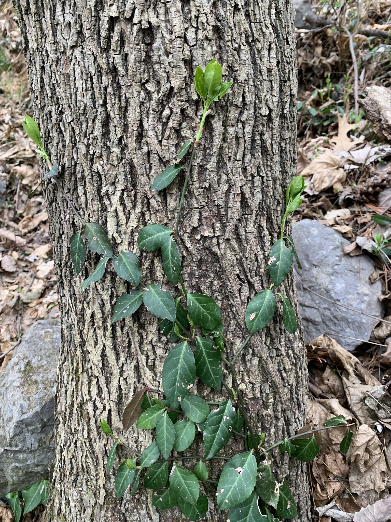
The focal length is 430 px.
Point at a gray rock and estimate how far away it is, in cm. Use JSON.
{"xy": [333, 286], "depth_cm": 48.1}
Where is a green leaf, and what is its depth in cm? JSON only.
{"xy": [178, 374], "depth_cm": 28.6}
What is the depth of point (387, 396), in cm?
39.4
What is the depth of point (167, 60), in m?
0.27
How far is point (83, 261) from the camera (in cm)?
30.3
